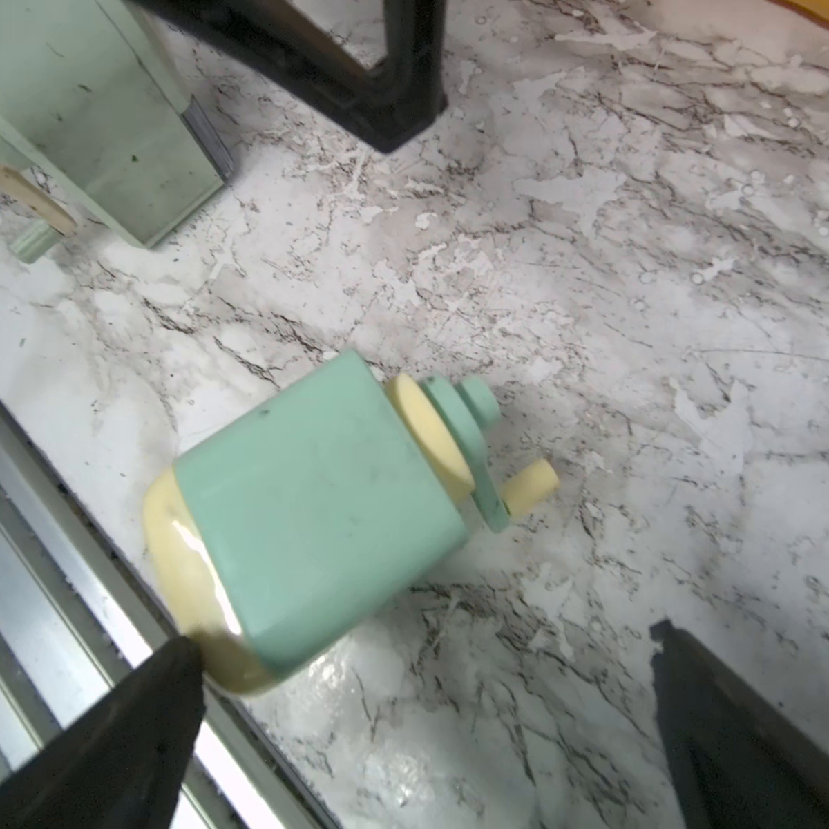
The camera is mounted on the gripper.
Q1. Shift the hand to face the cream-ended sharpener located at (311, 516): how much over and up or down?
A) 2.5 cm right; 2.4 cm up B) 2.5 cm left; 2.4 cm up C) 2.5 cm right; 2.4 cm down D) 2.5 cm left; 2.4 cm down
A1. B) 2.5 cm left; 2.4 cm up

Q2. Give the along-axis distance from the fingertip plane to the cream-ended sharpener.
A2. 1.5 cm.

